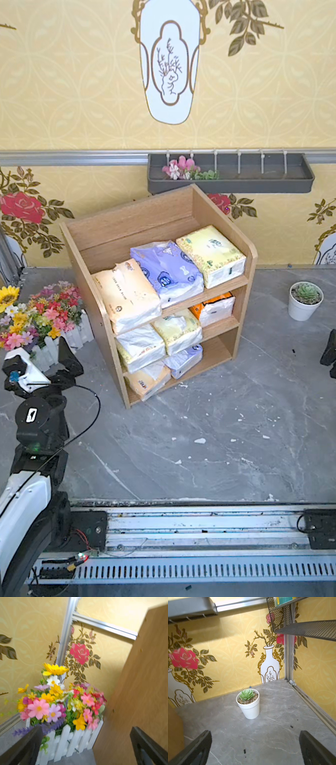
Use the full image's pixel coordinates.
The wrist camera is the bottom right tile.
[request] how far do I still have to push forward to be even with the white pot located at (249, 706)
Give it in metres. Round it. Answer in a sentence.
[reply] I'd say 0.21 m.
